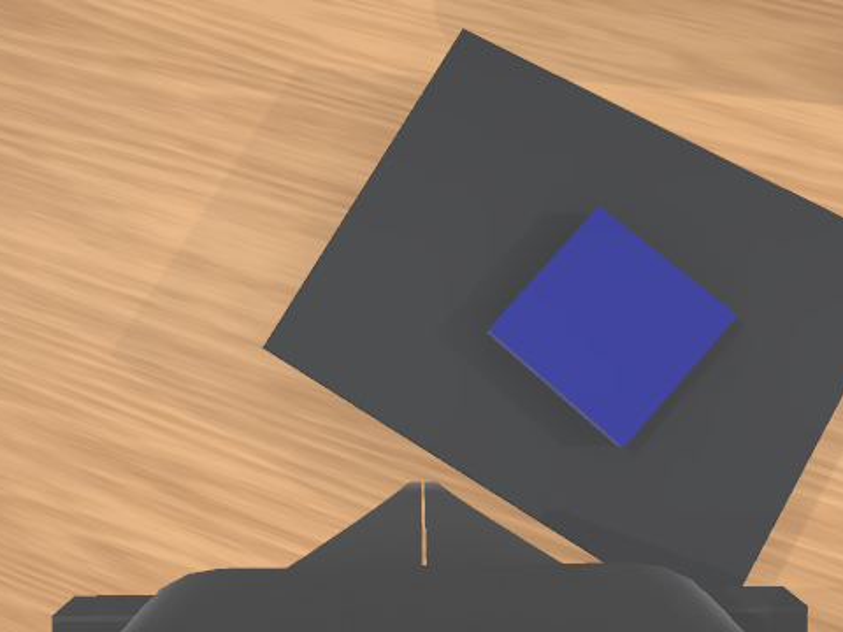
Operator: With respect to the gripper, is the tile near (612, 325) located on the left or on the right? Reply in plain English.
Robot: Right!
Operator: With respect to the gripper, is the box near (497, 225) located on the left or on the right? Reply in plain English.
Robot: Right!
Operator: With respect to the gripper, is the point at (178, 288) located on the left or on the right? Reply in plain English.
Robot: Left!
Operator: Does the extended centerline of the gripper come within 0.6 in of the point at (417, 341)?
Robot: No
